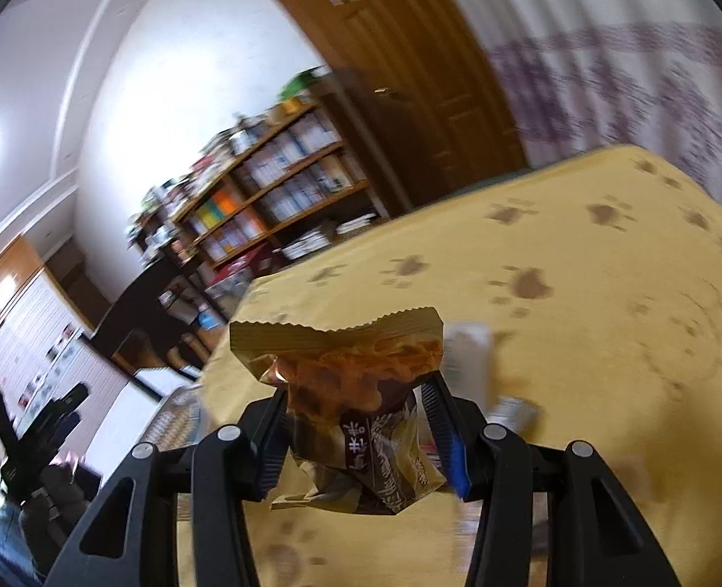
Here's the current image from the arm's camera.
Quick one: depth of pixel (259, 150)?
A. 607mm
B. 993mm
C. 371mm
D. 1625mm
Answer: D.
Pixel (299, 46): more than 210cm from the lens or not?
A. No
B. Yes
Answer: A.
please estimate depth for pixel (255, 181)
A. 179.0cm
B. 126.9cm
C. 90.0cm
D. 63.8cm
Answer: A.
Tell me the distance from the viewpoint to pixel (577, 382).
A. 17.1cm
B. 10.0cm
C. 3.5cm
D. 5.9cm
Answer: A.
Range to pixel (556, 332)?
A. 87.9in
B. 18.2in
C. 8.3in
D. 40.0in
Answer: C.
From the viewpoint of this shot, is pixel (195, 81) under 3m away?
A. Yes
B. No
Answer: A.
